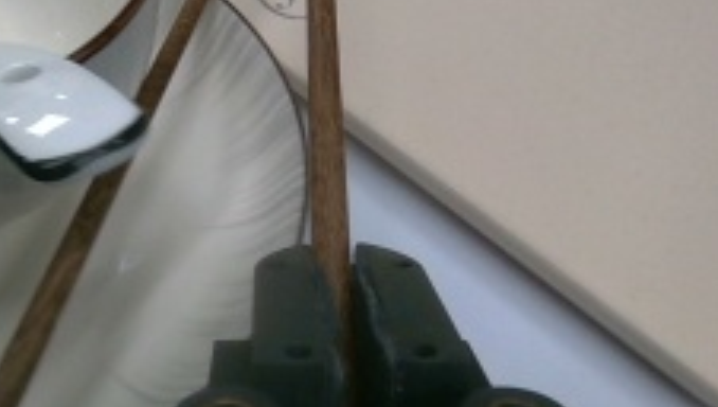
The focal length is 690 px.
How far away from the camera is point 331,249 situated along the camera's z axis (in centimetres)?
11.2

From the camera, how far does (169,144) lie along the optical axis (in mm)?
191

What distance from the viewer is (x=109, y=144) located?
8.3 cm

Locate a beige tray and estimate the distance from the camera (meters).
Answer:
[624, 151], 0.254 meters

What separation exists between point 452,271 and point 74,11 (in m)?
0.122

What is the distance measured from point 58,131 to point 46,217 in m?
0.096

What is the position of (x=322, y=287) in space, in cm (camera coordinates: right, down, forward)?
(-0.5, 1.2, 9.5)

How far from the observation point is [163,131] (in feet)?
0.632

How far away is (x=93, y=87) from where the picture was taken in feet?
0.296

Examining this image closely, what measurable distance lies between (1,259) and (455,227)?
0.421 feet

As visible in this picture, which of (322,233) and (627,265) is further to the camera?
(627,265)

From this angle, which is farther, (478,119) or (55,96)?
(478,119)

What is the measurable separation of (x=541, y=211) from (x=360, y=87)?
71 mm

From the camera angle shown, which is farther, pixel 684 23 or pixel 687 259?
pixel 684 23

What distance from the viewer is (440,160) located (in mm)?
225

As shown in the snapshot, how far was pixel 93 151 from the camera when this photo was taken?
0.269ft

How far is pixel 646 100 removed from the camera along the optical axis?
27.5cm

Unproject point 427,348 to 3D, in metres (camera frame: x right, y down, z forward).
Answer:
(0.008, 0.017, 0.082)
